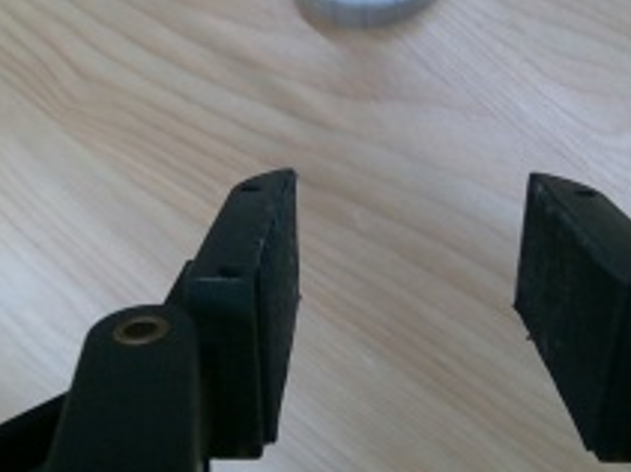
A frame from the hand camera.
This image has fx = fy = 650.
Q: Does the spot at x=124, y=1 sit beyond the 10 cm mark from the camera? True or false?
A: True
